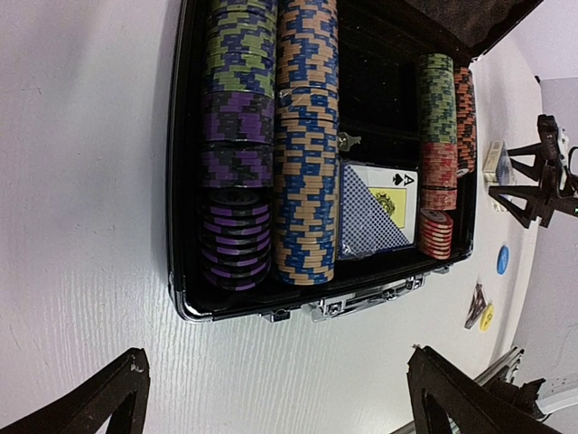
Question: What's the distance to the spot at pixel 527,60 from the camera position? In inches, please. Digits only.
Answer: 20

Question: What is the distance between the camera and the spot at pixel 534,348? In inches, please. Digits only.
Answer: 22

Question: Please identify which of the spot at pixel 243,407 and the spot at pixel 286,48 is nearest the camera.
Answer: spot at pixel 286,48

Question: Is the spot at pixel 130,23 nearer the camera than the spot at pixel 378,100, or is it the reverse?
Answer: spot at pixel 130,23

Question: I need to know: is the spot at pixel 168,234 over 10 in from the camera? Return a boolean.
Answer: False

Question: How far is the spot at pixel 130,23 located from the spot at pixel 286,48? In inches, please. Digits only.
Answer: 4

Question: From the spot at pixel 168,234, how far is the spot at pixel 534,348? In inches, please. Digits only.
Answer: 36

